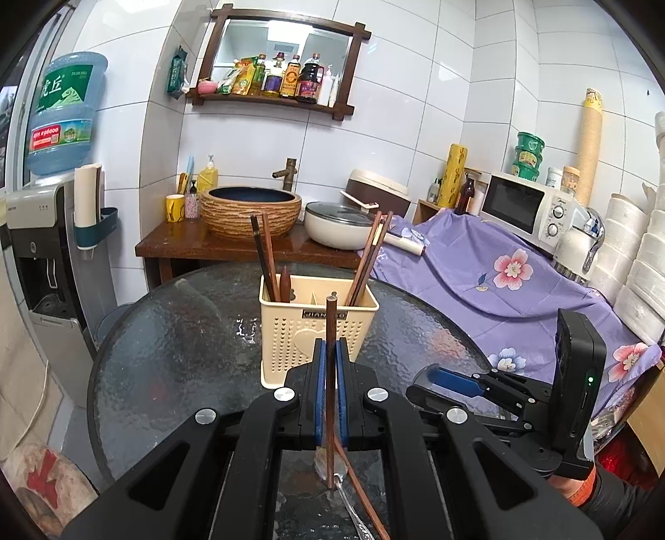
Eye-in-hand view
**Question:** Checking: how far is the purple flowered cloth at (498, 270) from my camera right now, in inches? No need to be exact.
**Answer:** 32 inches

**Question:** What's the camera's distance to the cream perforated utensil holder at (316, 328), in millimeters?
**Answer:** 304 millimeters

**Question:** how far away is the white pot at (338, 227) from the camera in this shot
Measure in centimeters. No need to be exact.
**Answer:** 84 centimeters

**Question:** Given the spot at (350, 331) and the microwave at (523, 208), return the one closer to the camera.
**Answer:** the spot at (350, 331)

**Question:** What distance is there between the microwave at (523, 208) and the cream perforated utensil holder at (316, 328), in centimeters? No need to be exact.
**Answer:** 101 centimeters

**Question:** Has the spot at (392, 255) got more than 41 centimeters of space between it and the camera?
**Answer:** yes

